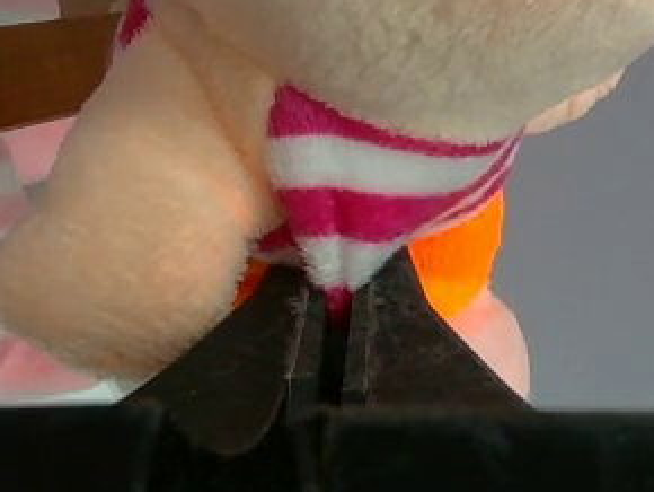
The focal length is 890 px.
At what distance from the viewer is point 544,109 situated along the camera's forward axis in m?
0.103

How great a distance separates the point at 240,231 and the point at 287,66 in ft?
0.067

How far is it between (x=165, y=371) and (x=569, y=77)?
0.054 m

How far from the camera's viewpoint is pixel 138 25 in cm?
10.9

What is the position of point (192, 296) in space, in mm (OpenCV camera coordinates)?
(-15, 5, 101)

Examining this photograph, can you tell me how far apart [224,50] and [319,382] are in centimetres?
3.8

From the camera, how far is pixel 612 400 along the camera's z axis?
12.79 inches

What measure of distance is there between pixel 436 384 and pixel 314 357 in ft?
0.051

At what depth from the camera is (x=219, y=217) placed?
0.102 m

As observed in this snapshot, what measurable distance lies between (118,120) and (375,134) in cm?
3.0

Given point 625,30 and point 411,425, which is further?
point 625,30

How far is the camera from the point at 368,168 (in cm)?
10.2

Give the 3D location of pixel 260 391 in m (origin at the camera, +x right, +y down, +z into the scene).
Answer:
(-0.006, 0.013, 0.084)

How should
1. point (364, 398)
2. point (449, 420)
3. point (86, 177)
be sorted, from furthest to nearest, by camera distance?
point (86, 177), point (364, 398), point (449, 420)

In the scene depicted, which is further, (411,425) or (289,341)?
(289,341)

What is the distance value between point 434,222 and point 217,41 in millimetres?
37

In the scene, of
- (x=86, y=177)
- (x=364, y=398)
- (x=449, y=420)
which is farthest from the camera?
(x=86, y=177)

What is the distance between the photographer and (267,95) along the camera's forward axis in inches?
3.89

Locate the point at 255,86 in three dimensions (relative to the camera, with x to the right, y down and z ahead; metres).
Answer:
(-0.008, -0.018, 0.099)

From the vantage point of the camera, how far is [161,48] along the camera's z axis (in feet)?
0.339

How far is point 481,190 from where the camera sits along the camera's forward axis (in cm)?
11.7

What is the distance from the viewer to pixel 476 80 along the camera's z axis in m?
0.095

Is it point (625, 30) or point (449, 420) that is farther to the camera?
point (625, 30)
